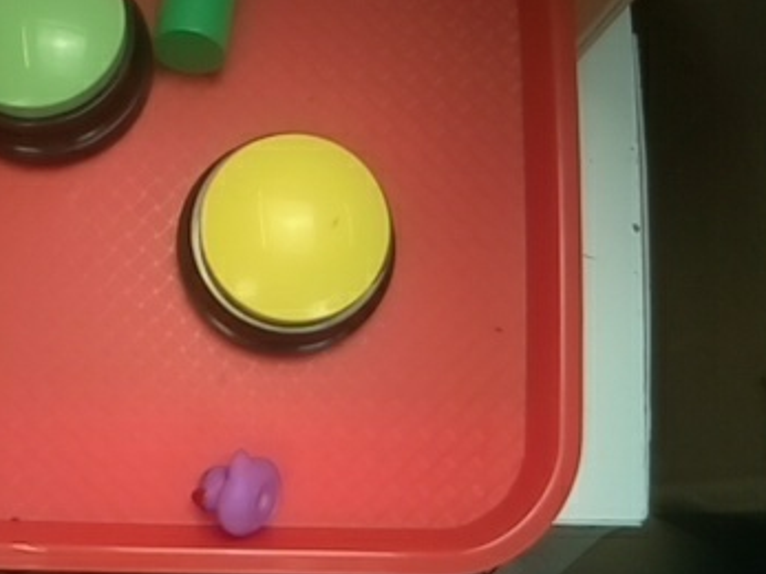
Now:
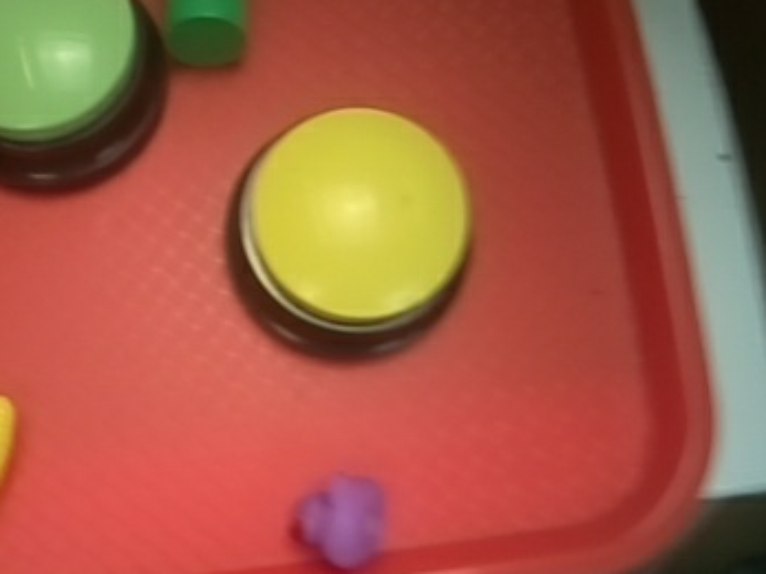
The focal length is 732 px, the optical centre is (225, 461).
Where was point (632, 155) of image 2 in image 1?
[549, 214]
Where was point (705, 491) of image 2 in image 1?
[558, 518]
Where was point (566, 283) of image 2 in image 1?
[472, 318]
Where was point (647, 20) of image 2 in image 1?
[590, 94]
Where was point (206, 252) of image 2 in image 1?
[160, 240]
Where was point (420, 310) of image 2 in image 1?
[337, 321]
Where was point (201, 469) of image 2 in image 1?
[126, 431]
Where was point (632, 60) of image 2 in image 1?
[564, 129]
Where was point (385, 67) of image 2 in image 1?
[346, 100]
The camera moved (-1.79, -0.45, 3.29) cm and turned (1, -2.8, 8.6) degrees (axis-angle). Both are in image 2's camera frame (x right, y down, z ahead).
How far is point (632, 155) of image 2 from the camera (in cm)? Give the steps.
Match in image 1: (549, 214)
Lens distortion: too large to triangulate
Estimated depth ≈ 25.9 cm
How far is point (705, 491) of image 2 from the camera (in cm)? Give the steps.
Match in image 1: (558, 518)
Lens distortion: too large to triangulate
Estimated depth ≈ 24.8 cm
